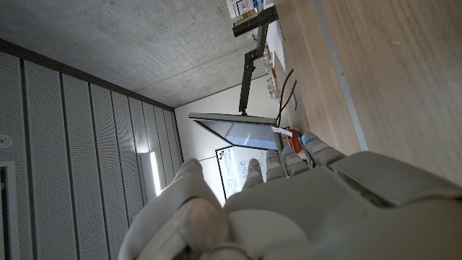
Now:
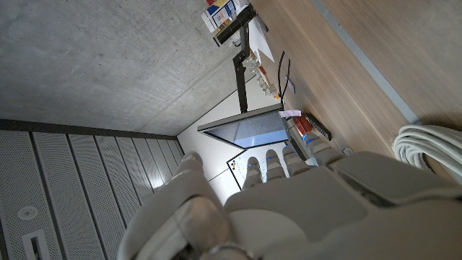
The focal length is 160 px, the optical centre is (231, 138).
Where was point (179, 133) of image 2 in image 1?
[177, 106]
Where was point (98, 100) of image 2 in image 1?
[100, 48]
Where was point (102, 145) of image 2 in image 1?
[95, 94]
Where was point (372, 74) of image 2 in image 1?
[359, 136]
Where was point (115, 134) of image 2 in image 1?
[112, 88]
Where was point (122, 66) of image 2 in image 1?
[132, 22]
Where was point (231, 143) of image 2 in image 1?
[222, 137]
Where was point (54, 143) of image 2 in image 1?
[45, 78]
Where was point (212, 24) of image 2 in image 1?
[235, 10]
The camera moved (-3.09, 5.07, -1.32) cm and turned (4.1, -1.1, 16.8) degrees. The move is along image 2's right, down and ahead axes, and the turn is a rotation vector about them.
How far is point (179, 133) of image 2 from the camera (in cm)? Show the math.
In image 1: (177, 106)
Lens distortion: small
With the camera's turn undone = (177, 106) rotated by (-4.1, 1.1, -16.8) degrees = (176, 134)
Disparity in x = 176 - 179 = -3 px, too small to triangulate
Depth: about 263.1 cm
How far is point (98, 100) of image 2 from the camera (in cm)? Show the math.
In image 1: (100, 48)
Lens distortion: small, but non-square pixels can throw off triangulation
Depth: about 127.8 cm
